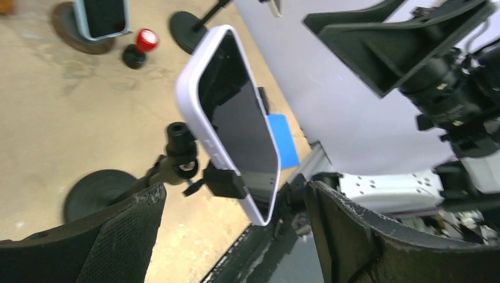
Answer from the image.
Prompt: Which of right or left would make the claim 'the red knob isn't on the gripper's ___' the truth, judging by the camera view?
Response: Right.

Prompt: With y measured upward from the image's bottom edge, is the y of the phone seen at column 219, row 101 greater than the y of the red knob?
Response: No.

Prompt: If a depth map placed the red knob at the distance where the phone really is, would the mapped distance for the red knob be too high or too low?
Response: Too low.

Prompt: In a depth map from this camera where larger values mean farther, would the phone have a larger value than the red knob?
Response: No.

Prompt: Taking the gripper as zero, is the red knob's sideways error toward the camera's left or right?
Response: Left.

